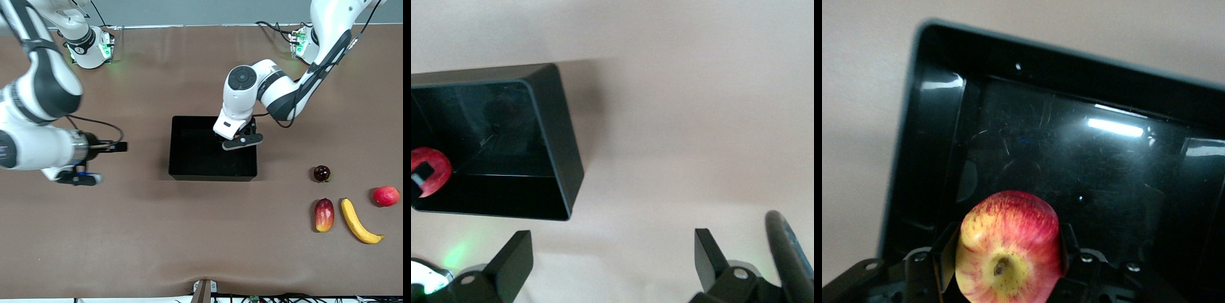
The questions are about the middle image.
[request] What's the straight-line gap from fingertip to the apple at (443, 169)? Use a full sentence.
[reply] The separation between the fingertips and the apple at (443, 169) measures 44.8 centimeters.
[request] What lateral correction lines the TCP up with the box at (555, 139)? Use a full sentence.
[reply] The side offset from the fingertips to the box at (555, 139) works out to 9.3 centimeters left.
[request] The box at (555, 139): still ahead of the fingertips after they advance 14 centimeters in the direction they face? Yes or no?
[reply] Yes
